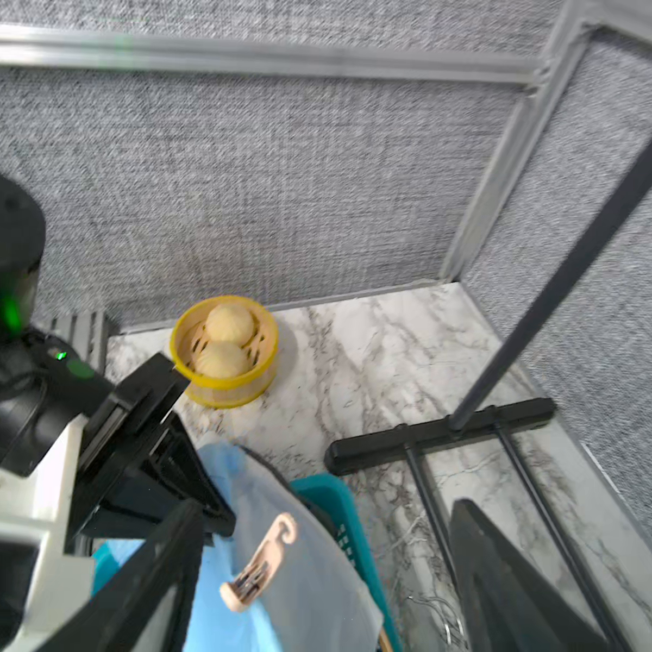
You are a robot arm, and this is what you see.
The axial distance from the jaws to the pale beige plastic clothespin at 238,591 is 0.04 metres.
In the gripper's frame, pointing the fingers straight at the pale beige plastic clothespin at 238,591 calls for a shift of 0.05 metres to the left and 0.11 metres down.
